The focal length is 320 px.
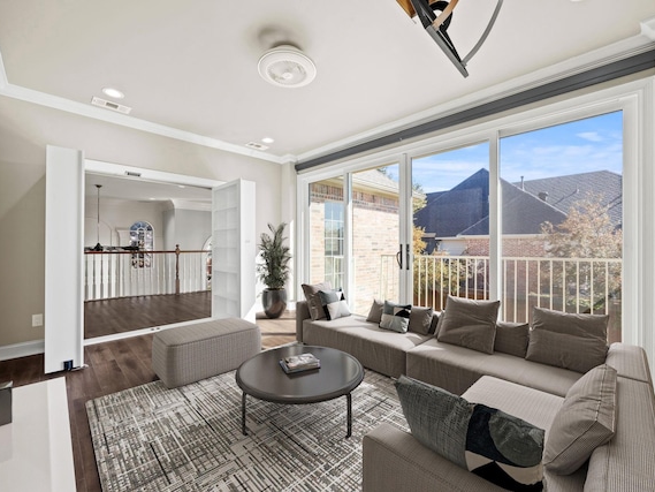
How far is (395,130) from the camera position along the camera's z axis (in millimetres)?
4246

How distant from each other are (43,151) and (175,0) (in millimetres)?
2539

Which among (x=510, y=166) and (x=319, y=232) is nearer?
(x=510, y=166)

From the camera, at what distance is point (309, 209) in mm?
5744

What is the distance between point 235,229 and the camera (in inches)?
185

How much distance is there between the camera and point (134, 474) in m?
1.67

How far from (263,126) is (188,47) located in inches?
67.9

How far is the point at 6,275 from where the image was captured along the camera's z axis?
319 cm

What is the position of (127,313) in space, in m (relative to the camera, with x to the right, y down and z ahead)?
(-3.43, 1.16, 5.40)

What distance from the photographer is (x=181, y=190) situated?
7830mm

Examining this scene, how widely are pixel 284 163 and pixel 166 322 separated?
130 inches

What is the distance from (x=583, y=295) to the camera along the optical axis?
10.1 ft

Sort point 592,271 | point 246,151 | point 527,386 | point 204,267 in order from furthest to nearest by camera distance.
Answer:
point 204,267
point 246,151
point 592,271
point 527,386

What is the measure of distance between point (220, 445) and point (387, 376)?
153cm

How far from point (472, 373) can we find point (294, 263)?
3.90 meters

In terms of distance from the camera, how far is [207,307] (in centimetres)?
609

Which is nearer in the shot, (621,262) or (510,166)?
(621,262)

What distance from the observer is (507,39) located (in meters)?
2.53

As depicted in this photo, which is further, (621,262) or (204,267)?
(204,267)

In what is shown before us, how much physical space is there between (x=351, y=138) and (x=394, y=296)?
2476 mm

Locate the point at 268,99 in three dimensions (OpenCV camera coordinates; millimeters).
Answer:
(-651, -1609, 3506)

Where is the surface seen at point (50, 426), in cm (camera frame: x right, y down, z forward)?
(-115, 75, 130)

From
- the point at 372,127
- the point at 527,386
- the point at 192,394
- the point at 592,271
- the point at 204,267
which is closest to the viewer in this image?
the point at 527,386
